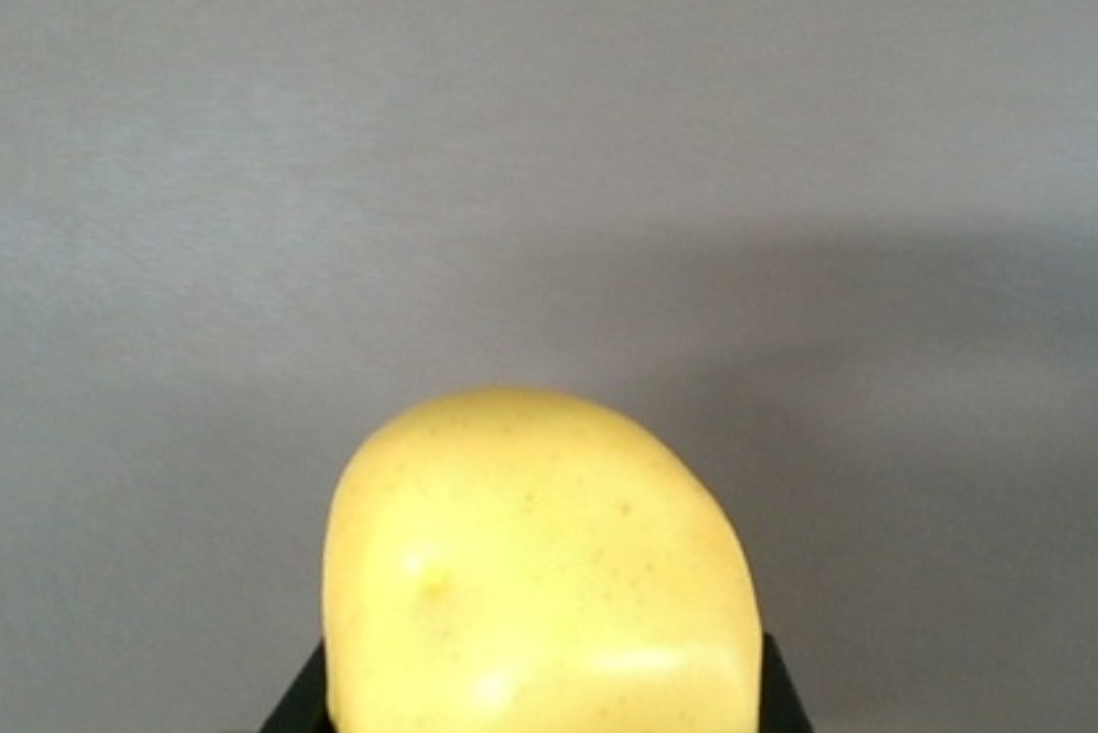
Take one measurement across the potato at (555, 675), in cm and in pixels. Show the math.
Actual size ≈ 5.3 cm
Opposite edges: (329, 675), (757, 675)
Size in the image = 757 - 329 = 428 px
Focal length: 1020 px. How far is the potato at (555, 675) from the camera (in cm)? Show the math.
Depth = focal length * actual size / size in the image = 1020 * 5.3 / 428 = 12.6 cm
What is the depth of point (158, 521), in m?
0.253
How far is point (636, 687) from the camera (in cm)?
11.7
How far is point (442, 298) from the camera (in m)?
0.249
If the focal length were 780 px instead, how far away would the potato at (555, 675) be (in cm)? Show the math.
Depth = focal length * actual size / size in the image = 780 * 5.3 / 428 = 9.7 cm
